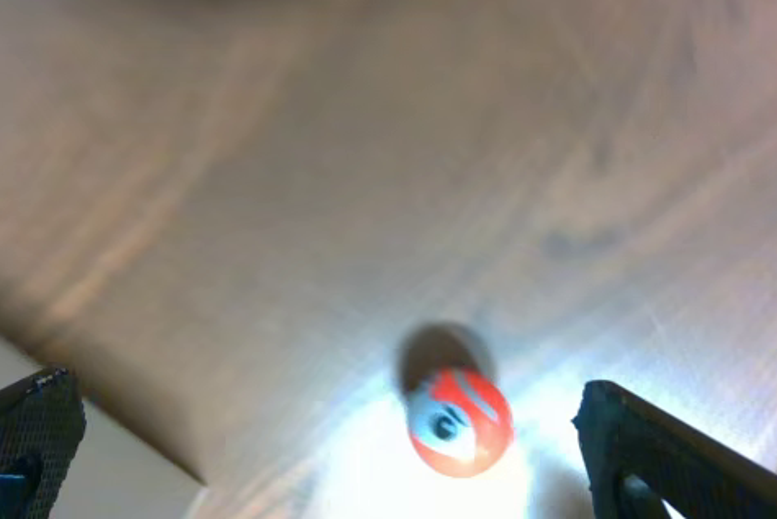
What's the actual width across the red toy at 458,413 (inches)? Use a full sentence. A gripper closing on the red toy at 458,413 needs an opening of about 2.1 inches.
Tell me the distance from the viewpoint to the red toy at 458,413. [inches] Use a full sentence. The camera is separated from the red toy at 458,413 by 10.8 inches.
